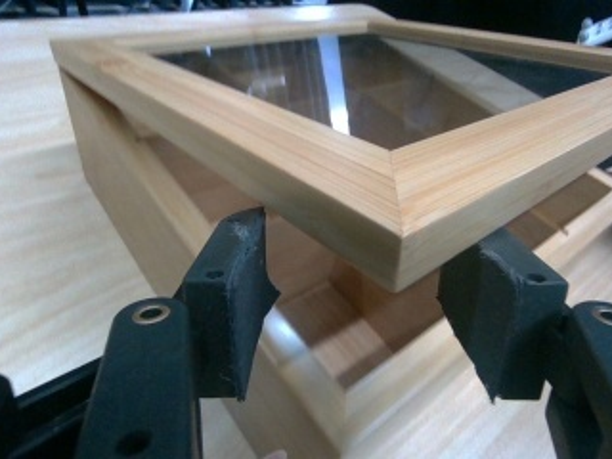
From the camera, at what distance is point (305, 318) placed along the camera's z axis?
0.699ft

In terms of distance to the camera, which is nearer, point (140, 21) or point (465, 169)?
point (465, 169)

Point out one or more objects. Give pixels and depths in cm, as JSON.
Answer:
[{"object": "lid", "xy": [295, 161], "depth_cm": 8.9}]

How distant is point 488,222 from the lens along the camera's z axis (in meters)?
0.085

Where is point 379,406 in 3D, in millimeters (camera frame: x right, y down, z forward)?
(20, 47, 111)

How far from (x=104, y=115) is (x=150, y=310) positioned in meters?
0.155

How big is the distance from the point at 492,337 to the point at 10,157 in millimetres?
303

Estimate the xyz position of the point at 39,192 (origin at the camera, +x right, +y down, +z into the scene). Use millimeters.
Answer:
(-160, -22, 252)

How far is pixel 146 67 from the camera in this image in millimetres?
176

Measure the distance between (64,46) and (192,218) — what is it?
0.127 meters

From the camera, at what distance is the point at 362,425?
10.7cm

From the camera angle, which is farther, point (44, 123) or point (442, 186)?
point (44, 123)

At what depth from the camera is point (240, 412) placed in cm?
16.4

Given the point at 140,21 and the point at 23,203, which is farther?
the point at 140,21

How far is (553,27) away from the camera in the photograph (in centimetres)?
112.7

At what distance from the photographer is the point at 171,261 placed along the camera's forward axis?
16.7cm

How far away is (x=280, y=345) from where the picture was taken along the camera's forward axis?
104 millimetres

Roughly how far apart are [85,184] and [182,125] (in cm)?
17.5
